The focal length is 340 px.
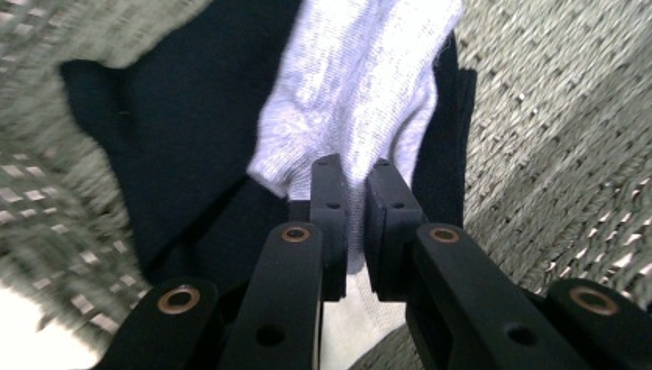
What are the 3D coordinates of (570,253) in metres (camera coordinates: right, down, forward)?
(0.119, 0.034, 0.163)

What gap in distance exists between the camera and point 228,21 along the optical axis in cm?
15.4

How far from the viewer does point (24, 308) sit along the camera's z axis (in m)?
0.10

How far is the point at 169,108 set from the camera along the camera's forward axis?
15.1 centimetres

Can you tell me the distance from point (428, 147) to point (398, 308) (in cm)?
7.3

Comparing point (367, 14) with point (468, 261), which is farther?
point (367, 14)

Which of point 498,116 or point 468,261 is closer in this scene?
point 468,261

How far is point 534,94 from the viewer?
168 mm

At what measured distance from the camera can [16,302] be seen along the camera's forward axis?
0.333 feet

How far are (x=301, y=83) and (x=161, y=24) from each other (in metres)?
0.10

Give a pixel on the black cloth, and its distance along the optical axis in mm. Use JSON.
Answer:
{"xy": [184, 128], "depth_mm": 149}

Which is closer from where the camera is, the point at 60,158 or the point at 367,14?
the point at 367,14

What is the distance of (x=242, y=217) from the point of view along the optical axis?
0.490 feet

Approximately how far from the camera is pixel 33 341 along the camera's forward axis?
0.10 meters

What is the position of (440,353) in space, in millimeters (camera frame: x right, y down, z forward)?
(23, 34, 68)

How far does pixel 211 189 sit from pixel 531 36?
0.17 meters

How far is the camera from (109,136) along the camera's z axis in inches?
5.72

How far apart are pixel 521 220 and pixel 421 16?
0.12 m
